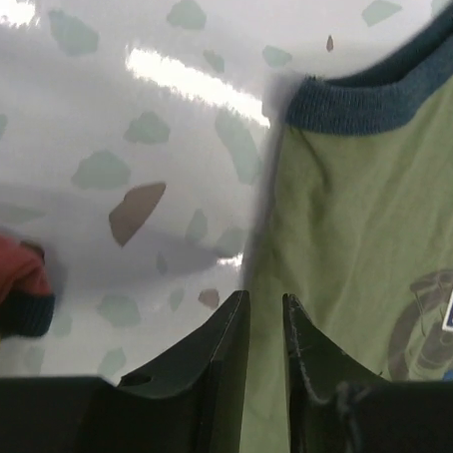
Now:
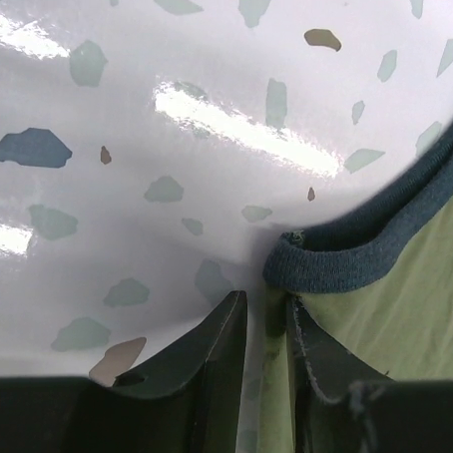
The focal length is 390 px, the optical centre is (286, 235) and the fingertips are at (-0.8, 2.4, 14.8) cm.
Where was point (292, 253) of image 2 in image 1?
[318, 88]
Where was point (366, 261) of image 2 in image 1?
[390, 101]
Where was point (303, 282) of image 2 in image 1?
[328, 121]
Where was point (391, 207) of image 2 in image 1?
[408, 64]
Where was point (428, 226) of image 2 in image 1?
[441, 92]
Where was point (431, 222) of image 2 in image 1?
[444, 87]
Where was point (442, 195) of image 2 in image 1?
out of view
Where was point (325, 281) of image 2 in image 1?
[350, 120]
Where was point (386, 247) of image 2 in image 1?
[408, 92]
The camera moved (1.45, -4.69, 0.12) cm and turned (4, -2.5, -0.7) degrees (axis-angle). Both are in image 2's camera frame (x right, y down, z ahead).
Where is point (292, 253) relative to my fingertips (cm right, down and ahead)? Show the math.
Same point in image 1: (318, 88)
Lens distortion: small
Without the rotation = (318, 88) rotated by (-4, 2.5, 0.7) degrees = (336, 118)
Parallax in y = 118 - 253 = -135 px
Pixels from centre = 118 - 235 = -117 px
Depth = (focal length * move down - pixels from centre * move ahead) / parallax = (390 * (-4.69) - (-117) * 0.12) / (-135) = (-1829.1 - (-14.04)) / (-135) = -1815.06 / (-135) = 13.4 cm
Right of the camera = (x - centre x) * depth / focal length = (292 - 286) * 13.4 / 390 = 0.2 cm
Down from the camera = (y - centre y) * depth / focal length = (253 - 235) * 13.4 / 390 = 0.6 cm
From the fingertips = (right, down, depth) - fingertips = (0.2, 0.6, 13.4) - (-0.8, 2.4, 14.8) = (1.0, -1.8, -1.4) cm
Would closing now pinch that exact spot? no
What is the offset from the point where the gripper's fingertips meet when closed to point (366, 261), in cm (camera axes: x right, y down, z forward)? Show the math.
Same point in image 1: (390, 101)
Lens distortion: small
Without the rotation = (390, 101) rotated by (-4, 2.5, 0.7) degrees = (408, 131)
Parallax in y = 131 - 261 = -130 px
Pixels from centre = 131 - 235 = -104 px
Depth = (focal length * move down - pixels from centre * move ahead) / parallax = (390 * (-4.69) - (-104) * 0.12) / (-130) = (-1829.1 - (-12.48)) / (-130) = -1816.62 / (-130) = 14.0 cm
Right of the camera = (x - centre x) * depth / focal length = (366 - 286) * 14.0 / 390 = 2.9 cm
Down from the camera = (y - centre y) * depth / focal length = (261 - 235) * 14.0 / 390 = 0.9 cm
From the fingertips = (right, down, depth) - fingertips = (2.9, 0.9, 14.0) - (-0.8, 2.4, 14.8) = (3.7, -1.5, -0.8) cm
Would closing now pinch that exact spot? maybe
